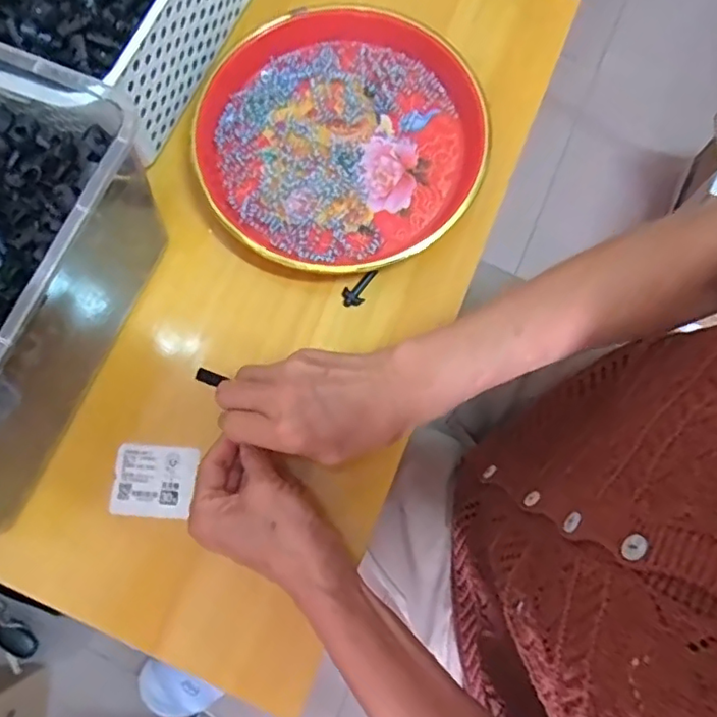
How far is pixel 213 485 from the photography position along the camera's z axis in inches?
14.91

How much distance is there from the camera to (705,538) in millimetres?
230

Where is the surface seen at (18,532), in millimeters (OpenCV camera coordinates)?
(-235, 120, 410)

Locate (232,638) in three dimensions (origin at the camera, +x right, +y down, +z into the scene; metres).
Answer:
(-0.085, 0.188, 0.405)

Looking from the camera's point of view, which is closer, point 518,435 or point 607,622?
point 607,622

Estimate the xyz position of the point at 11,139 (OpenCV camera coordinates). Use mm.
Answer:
(-221, -140, 375)

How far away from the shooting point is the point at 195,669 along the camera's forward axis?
0.390m

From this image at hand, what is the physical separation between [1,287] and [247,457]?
0.596 ft

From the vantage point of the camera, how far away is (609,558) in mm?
271

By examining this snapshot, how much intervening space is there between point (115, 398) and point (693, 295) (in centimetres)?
38.6

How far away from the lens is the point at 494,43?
501 mm

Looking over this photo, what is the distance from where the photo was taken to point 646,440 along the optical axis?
0.966 feet

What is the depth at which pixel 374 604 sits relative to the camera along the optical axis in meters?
0.359

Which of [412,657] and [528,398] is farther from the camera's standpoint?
[528,398]

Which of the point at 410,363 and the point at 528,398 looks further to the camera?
the point at 528,398

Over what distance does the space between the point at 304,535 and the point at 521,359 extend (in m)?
0.163

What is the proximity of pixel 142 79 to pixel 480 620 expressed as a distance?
0.436 meters

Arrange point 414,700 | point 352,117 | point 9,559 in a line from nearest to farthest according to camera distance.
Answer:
point 414,700, point 9,559, point 352,117

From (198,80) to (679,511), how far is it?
1.456ft

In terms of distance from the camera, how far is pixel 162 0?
15.08 inches

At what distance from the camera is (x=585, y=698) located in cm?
25.6

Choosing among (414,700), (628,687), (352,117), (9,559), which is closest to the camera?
(628,687)

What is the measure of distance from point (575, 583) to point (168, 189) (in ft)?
1.292
